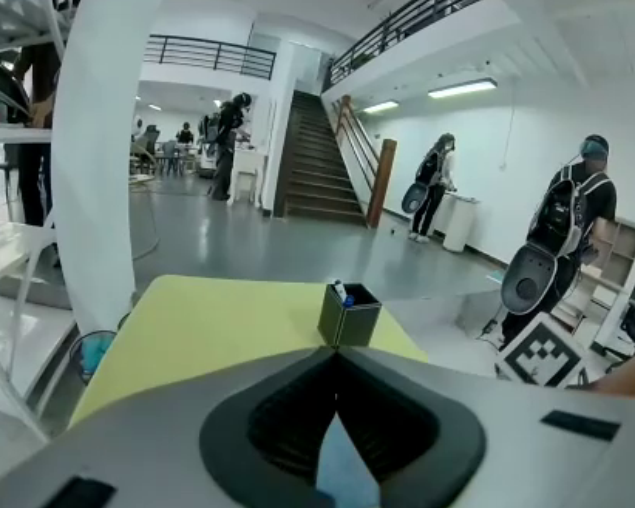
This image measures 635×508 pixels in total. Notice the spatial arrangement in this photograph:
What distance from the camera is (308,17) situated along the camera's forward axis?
154.77 inches

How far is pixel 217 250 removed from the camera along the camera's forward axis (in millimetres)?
1671

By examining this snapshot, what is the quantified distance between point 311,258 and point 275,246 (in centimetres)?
34.1

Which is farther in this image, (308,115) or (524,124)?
(308,115)

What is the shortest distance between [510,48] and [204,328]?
3.284 m

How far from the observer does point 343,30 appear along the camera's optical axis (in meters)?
4.205

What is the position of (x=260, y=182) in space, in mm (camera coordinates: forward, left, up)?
(2955, 761, 926)

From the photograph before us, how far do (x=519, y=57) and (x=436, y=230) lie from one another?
2635 mm

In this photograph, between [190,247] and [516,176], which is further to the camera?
[516,176]

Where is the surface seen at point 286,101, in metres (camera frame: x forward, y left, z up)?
(2.325, 0.374, 1.724)

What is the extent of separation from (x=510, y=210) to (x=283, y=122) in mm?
2948

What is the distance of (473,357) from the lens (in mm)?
1359

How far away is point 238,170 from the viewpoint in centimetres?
285.4

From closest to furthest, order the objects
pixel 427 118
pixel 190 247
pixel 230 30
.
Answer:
pixel 190 247 < pixel 427 118 < pixel 230 30

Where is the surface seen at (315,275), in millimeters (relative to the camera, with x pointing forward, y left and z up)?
(1627, 11, -152)

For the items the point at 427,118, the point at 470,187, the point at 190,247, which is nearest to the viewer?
the point at 190,247

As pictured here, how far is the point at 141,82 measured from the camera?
13.155 feet

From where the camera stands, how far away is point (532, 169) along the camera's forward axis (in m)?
2.012

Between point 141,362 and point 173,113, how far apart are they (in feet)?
21.334

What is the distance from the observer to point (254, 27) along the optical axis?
13.073 ft

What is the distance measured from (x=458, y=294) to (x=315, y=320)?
1.561 meters

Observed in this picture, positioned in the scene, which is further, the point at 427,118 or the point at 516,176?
the point at 427,118

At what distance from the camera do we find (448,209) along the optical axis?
10.218ft
